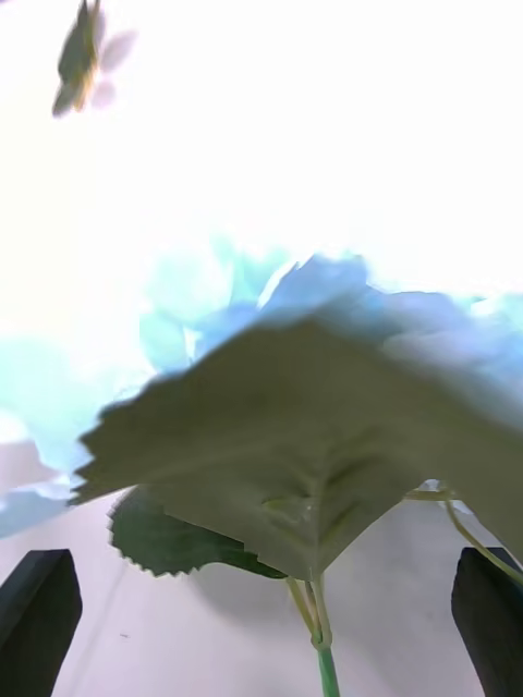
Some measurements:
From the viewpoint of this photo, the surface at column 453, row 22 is 18.3 centimeters away.
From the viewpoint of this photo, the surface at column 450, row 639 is 12.8 centimeters away.
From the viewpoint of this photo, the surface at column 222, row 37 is 27.0 centimeters away.
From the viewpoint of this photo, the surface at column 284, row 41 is 23.7 centimeters away.
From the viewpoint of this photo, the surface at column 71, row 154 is 33.6 centimeters away.
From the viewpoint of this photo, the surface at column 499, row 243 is 14.9 centimeters away.
